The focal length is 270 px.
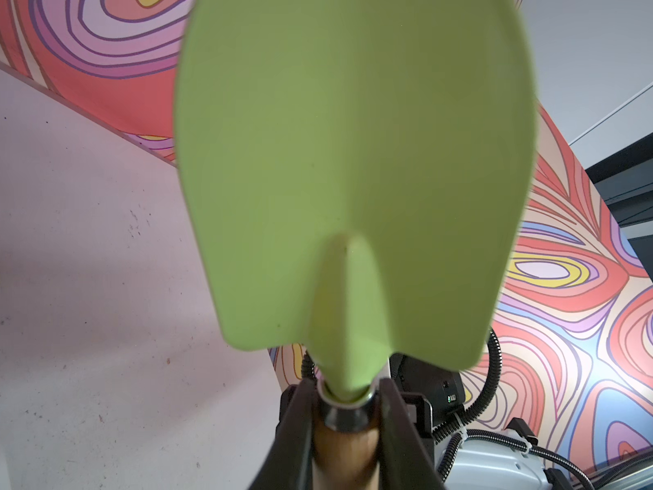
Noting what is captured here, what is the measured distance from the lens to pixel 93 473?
27.2cm

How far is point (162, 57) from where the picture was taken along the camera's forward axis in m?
0.46

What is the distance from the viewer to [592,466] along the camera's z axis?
596mm

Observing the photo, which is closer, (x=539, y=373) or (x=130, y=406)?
(x=130, y=406)

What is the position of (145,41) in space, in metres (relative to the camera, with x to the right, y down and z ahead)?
(-0.274, -0.291, 0.428)

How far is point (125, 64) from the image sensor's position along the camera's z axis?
444mm

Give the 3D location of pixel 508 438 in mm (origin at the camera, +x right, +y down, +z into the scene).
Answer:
(235, 233, 342)

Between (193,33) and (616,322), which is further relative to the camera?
(616,322)

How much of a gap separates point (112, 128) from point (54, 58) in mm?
117

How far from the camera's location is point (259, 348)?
7.7 centimetres

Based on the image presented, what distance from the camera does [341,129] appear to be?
5.0 centimetres

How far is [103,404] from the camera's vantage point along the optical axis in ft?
1.00

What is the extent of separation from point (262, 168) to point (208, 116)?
0.040ft

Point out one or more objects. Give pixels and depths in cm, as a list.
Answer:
- green-bladed shovel (351, 169): 5.3 cm

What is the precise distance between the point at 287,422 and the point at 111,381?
0.35 meters

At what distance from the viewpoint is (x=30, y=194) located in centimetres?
32.2

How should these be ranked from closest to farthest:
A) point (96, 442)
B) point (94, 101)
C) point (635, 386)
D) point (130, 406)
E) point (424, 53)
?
point (424, 53) < point (96, 442) < point (130, 406) < point (94, 101) < point (635, 386)

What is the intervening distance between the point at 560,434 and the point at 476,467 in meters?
0.52
